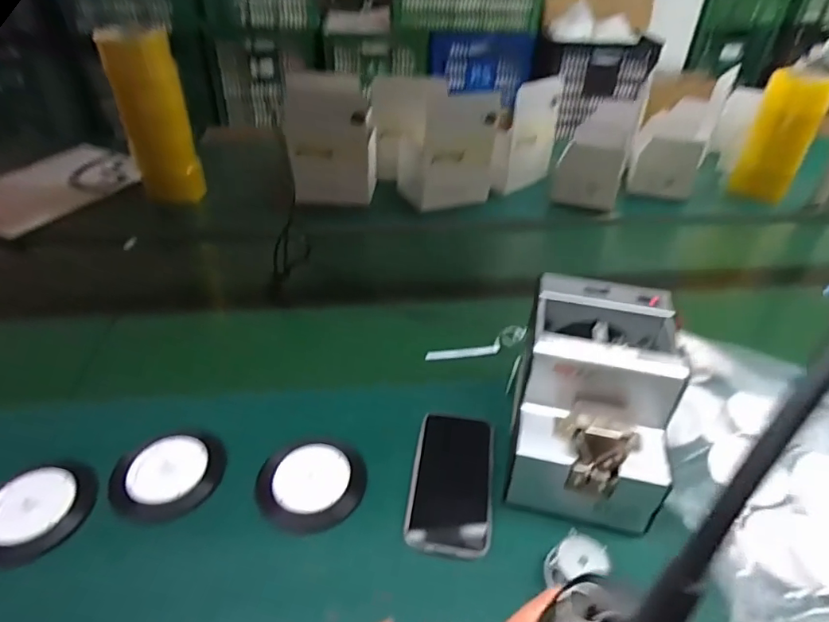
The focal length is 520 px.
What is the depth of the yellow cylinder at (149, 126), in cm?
92.6
